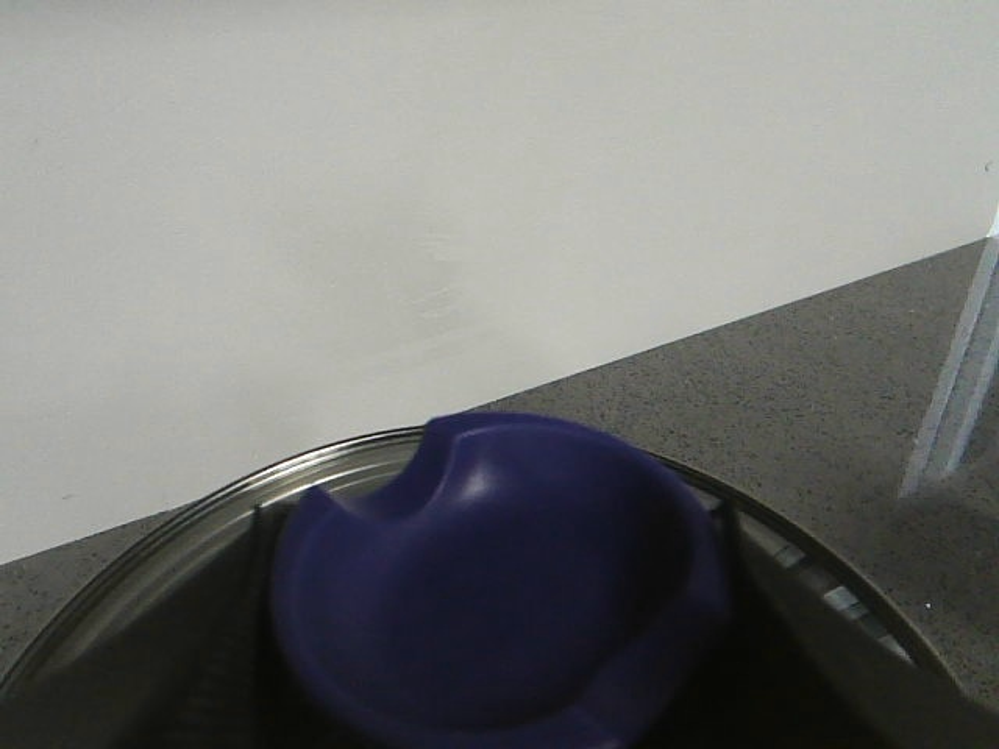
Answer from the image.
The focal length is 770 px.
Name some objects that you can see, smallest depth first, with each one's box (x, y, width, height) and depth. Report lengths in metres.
dark blue cup: [272, 414, 459, 335]; 0.106 m
dark round plate: [0, 428, 955, 296]; 0.180 m

